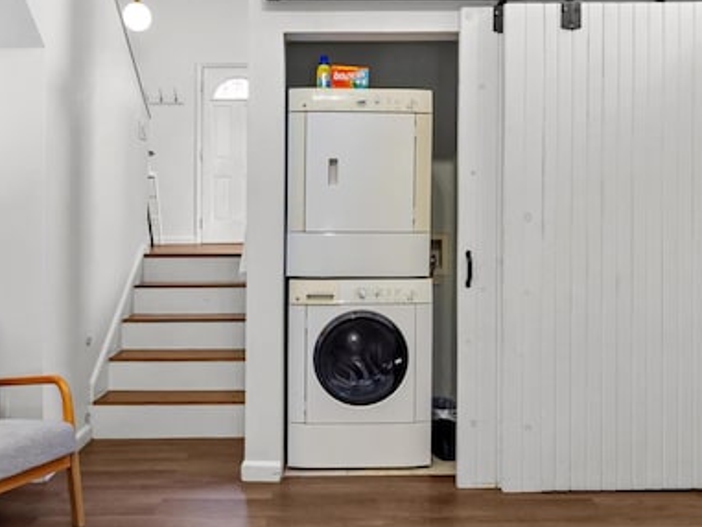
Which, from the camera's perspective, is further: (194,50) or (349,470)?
(194,50)

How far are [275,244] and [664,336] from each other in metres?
1.78

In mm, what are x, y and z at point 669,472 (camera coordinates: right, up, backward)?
(1403, -919, -3470)

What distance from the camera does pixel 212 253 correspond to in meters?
5.70

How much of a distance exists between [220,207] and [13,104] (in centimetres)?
411

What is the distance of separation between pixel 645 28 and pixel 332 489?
2.46 meters

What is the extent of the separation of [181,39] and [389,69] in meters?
3.62

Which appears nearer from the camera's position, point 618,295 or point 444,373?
point 618,295

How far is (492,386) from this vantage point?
351cm

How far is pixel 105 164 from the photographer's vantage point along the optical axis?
15.2 ft

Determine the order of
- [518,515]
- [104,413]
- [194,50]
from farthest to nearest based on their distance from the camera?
[194,50] > [104,413] > [518,515]

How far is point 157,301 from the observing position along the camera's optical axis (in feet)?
16.2

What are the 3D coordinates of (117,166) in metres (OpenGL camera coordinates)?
(-1.50, 0.62, -4.91)

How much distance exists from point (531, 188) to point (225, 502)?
189 cm

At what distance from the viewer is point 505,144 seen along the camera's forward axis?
341cm

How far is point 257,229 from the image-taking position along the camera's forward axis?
3551mm

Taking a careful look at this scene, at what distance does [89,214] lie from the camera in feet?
13.9

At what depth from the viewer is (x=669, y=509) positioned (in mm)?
3255

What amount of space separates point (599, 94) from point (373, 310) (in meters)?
1.40

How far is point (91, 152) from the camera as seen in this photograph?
14.1ft

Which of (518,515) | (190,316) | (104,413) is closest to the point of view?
(518,515)

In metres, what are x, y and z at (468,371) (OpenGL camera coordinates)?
(0.53, -0.49, -3.52)
